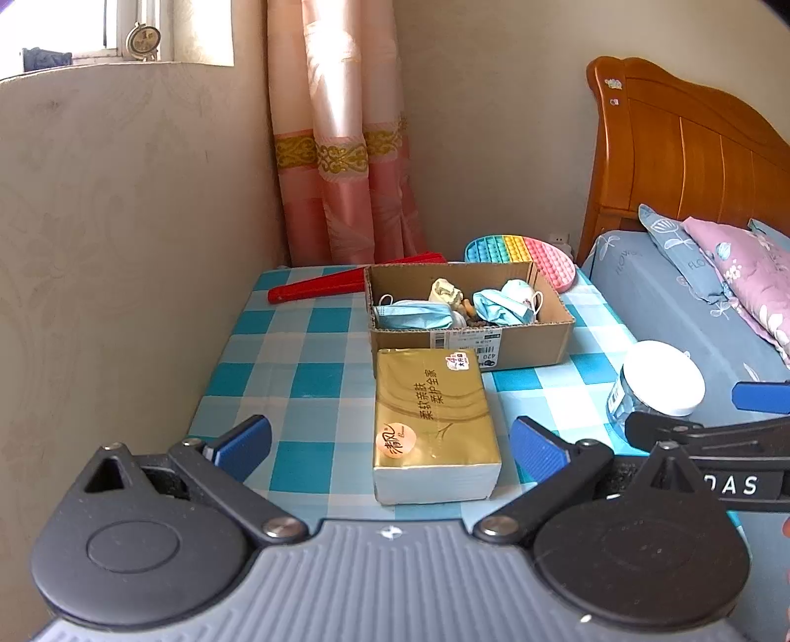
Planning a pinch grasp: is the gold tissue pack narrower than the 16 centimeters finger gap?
Yes.
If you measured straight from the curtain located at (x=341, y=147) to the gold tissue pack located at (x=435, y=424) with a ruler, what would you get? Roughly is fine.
approx 45 centimeters
